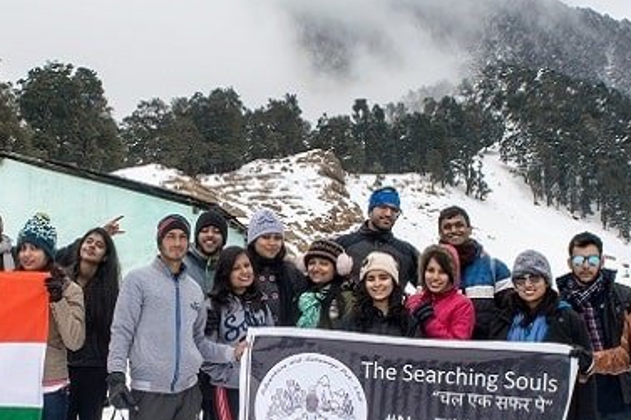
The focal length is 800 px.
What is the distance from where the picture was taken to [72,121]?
5059 cm

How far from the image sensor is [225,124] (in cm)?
6506

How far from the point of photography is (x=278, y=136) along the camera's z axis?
234ft

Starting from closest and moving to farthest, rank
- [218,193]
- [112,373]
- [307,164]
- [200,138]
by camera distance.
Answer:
[112,373] < [218,193] < [307,164] < [200,138]

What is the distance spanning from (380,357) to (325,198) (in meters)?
34.7

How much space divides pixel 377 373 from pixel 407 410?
1.04 feet

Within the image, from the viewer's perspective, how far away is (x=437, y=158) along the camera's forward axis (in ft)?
263

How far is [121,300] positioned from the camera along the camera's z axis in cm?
514

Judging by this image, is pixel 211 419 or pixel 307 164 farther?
pixel 307 164

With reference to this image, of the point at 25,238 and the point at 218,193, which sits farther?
the point at 218,193

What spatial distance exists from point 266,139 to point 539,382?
66.2m

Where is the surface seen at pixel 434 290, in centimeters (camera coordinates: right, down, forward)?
(82, 56, 571)

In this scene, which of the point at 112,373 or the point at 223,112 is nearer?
the point at 112,373

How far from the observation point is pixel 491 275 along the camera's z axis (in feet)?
20.8

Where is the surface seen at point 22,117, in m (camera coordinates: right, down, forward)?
(-19.01, -5.99, 50.65)

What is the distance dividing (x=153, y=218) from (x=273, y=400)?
27.3 ft

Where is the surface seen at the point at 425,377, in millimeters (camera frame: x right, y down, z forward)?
(742, 1140, 5552)

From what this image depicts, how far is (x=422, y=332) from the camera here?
5676 millimetres

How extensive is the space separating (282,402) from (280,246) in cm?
115

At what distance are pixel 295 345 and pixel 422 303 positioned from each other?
944mm

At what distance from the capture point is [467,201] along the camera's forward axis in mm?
76906

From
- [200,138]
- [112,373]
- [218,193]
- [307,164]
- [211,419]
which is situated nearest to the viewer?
[112,373]

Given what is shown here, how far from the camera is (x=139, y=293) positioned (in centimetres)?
517
